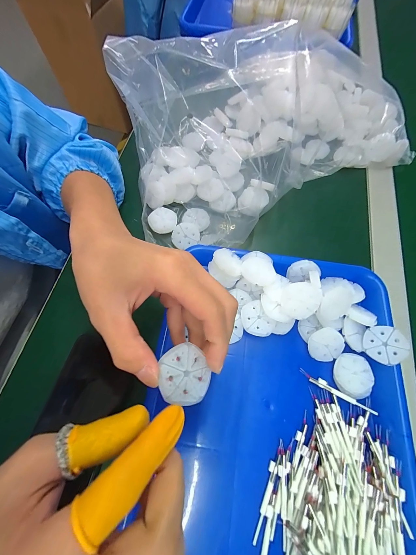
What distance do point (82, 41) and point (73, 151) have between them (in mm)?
1158

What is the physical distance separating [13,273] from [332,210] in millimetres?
449

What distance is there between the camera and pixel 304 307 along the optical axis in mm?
236

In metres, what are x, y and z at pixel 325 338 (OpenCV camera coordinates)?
(0.126, 0.064, 0.249)

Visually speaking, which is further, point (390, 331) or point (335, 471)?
point (390, 331)

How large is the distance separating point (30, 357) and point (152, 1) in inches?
46.53

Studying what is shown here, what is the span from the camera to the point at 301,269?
10.67 inches

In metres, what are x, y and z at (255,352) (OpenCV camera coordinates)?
(0.054, 0.083, 0.266)

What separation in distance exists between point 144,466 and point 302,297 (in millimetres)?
188

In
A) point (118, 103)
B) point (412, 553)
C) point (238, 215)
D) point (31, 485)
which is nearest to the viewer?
point (31, 485)

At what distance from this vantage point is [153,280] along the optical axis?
0.508 feet

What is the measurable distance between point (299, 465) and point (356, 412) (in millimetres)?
79

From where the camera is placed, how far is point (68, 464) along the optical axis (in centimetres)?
12.9

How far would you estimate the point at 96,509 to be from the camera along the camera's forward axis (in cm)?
10.5

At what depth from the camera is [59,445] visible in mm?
131

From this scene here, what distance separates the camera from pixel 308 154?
36.2cm

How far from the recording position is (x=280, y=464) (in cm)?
22.4

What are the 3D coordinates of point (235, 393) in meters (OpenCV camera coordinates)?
(0.029, 0.122, 0.251)

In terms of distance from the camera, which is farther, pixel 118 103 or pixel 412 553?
pixel 118 103

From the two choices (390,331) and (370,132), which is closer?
(390,331)

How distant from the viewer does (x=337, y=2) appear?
0.375 m

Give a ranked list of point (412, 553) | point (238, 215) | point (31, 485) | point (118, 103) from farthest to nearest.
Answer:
point (118, 103), point (238, 215), point (412, 553), point (31, 485)

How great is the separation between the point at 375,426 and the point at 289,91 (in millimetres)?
472
